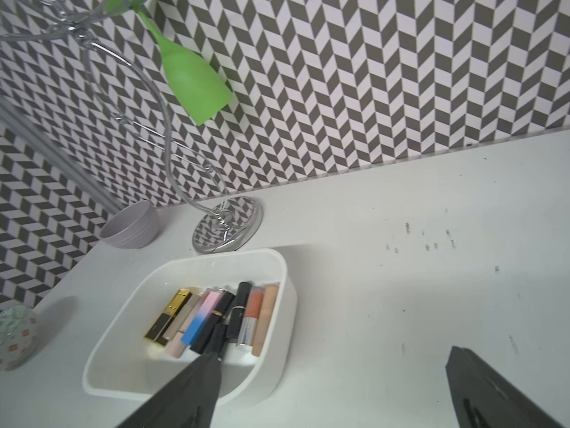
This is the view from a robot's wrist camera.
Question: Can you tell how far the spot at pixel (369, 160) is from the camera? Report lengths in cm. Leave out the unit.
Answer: 49.4

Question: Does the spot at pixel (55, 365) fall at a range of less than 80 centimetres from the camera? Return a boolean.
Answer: true

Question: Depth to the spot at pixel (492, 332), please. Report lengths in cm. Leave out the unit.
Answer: 20.1

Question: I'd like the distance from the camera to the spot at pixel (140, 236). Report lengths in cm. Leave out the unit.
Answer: 58.3

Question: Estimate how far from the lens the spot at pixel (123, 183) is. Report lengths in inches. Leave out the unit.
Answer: 30.0

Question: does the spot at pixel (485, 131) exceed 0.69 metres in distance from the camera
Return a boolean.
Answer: false

